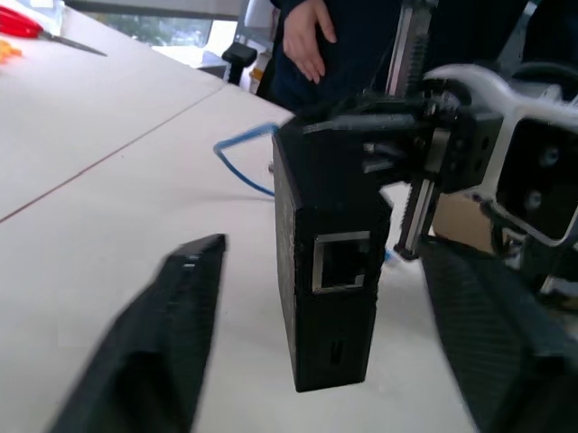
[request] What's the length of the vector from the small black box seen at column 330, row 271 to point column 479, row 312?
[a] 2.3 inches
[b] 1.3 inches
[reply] b
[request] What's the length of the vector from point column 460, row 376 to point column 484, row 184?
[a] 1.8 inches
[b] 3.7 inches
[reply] b
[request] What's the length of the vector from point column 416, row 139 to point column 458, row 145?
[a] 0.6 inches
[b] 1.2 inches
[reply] a
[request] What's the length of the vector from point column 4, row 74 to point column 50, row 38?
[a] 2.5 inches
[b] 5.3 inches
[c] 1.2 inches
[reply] b
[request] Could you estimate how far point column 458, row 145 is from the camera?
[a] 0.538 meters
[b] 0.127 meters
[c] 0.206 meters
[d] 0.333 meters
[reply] b
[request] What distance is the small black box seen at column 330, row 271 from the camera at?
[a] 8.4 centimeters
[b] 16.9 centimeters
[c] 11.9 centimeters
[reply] a
